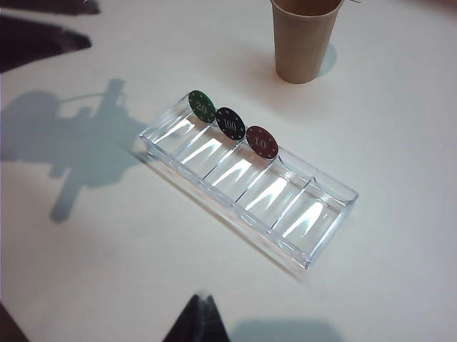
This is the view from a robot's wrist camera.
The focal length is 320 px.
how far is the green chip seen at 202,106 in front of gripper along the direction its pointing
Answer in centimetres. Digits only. 26.8
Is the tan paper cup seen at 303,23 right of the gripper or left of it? right
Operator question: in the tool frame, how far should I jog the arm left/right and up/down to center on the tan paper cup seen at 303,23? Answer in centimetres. right by 7.0, up by 3.9
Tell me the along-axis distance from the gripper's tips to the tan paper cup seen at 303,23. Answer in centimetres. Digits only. 27.5
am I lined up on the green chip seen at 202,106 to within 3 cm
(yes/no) No
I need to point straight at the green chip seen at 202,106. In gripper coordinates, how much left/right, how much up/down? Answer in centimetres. left by 2.9, down by 4.1
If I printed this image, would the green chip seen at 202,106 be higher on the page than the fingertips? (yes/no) Yes
